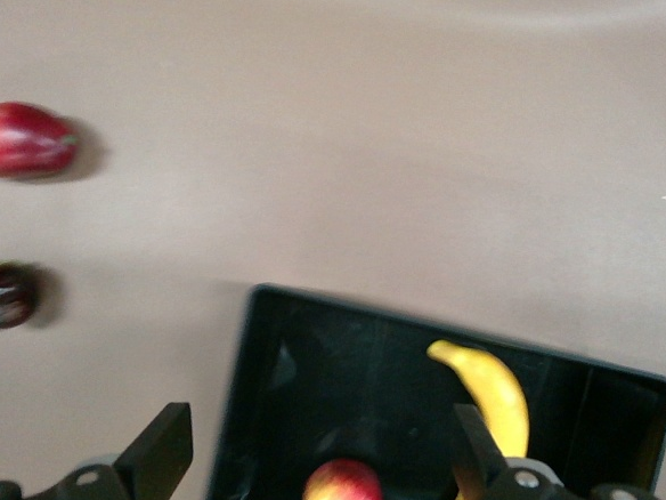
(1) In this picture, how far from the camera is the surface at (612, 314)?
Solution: 15.8 inches
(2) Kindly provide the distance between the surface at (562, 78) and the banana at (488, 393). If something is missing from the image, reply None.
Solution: 11.7 inches
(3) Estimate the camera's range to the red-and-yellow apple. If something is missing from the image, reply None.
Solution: 14.0 inches
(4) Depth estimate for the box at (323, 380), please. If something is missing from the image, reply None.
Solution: 16.6 inches
